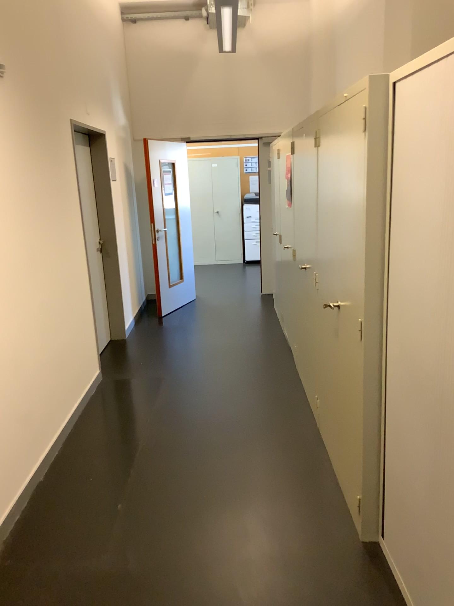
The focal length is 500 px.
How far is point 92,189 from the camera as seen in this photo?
15.0ft

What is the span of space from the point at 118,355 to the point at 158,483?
207 centimetres

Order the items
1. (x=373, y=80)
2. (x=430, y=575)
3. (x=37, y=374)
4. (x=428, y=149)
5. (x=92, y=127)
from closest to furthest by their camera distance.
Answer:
(x=428, y=149)
(x=430, y=575)
(x=373, y=80)
(x=37, y=374)
(x=92, y=127)

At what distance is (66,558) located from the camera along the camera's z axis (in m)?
2.18

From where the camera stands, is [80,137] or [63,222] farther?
[80,137]

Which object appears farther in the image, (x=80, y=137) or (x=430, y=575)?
(x=80, y=137)

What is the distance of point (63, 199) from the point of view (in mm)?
3324

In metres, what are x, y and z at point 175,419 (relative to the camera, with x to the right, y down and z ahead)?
(-0.35, 0.83, 3.40)

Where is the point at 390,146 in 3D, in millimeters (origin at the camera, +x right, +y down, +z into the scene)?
(557, -507, 1702)

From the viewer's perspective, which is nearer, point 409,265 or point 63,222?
point 409,265

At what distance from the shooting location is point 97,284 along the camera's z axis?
174 inches

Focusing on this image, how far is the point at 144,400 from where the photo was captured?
3.71 meters

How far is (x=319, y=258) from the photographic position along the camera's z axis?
2832mm

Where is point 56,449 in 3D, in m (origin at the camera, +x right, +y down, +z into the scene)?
(-1.01, 0.92, 3.00)

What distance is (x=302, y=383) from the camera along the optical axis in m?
3.67

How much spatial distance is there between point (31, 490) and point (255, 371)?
2.08m

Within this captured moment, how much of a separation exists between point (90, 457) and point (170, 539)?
93 cm

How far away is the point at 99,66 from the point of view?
14.8 feet

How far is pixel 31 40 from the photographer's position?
2863mm

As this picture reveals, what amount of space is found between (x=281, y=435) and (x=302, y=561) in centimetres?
106

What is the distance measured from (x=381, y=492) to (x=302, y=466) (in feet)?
2.36

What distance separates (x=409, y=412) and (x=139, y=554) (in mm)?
1334

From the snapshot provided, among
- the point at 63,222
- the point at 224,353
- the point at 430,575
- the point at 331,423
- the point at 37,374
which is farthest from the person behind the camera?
the point at 224,353
